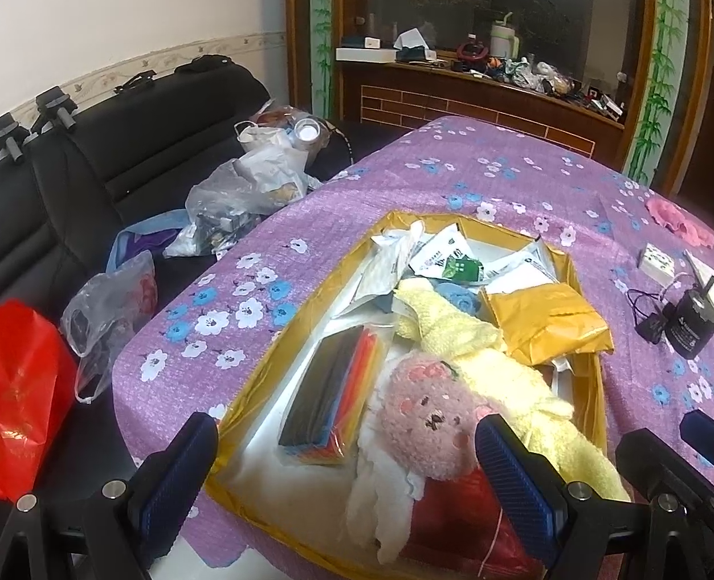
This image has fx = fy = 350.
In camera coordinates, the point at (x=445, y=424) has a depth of 130 mm.
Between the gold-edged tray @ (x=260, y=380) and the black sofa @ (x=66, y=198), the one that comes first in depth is the gold-edged tray.
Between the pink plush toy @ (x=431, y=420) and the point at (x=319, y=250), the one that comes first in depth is the pink plush toy @ (x=431, y=420).
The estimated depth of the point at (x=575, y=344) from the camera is 178 mm.
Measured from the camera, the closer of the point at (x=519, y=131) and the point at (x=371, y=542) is the point at (x=371, y=542).
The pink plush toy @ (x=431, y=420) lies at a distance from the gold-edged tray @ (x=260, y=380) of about 95 mm.
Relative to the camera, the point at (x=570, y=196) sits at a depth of 505 mm.
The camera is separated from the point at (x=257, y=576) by 450 mm.
